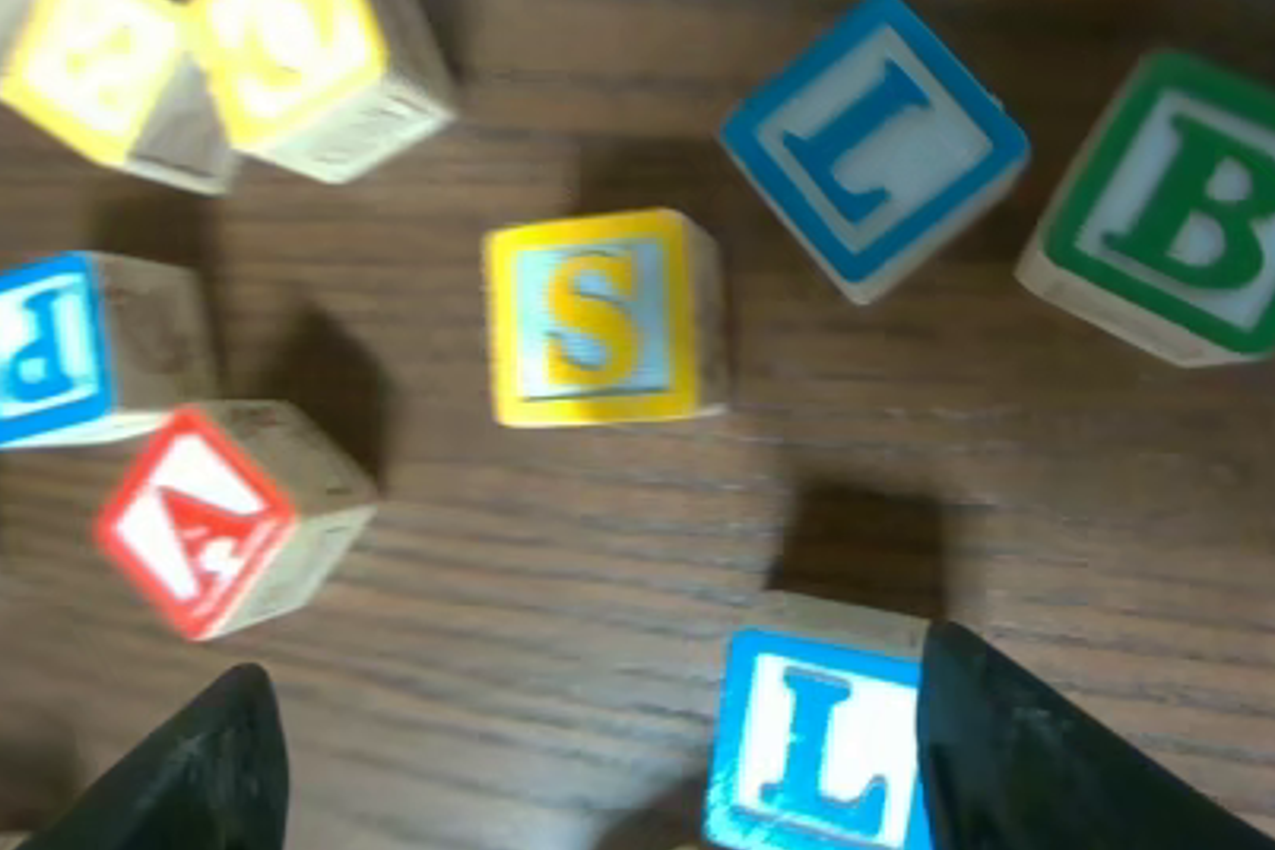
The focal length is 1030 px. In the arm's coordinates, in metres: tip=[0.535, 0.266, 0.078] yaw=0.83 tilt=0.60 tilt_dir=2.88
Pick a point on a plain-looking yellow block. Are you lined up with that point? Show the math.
Plain-looking yellow block: at (604, 283)
Where the gripper would land if lowered straight down: (719, 615)
Offset right in the picture ≈ -0.011 m
Offset up in the picture ≈ 0.051 m
Picture right, in the arm's axes = (cos(yaw), sin(yaw)) = (cos(0.83), sin(0.83)) = (0.675, 0.738)
Picture up, in the arm's axes = (-sin(yaw), cos(yaw)) = (-0.738, 0.675)
Move = offset right × picture right + offset up × picture up = -0.011 × (0.675, 0.738) + 0.051 × (-0.738, 0.675) = (-0.045, 0.026) m
Target = tip + move = (0.535, 0.266) + (-0.045, 0.026) = (0.490, 0.292) m
Length of the move = √((-0.045)² + 0.026²) = 0.052 m
Lined up (within 0.02 m)? 0.052 ≥ 0.02, so no
